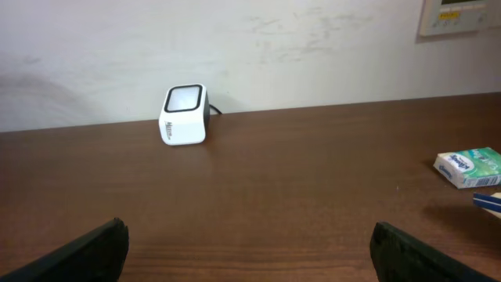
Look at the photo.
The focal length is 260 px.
Say whether the arm needs to shift left or right to align with the small green pack at [470, 168]. right
Please tell me the depth of the small green pack at [470, 168] as seen from the camera. [centimeters] 33 centimeters
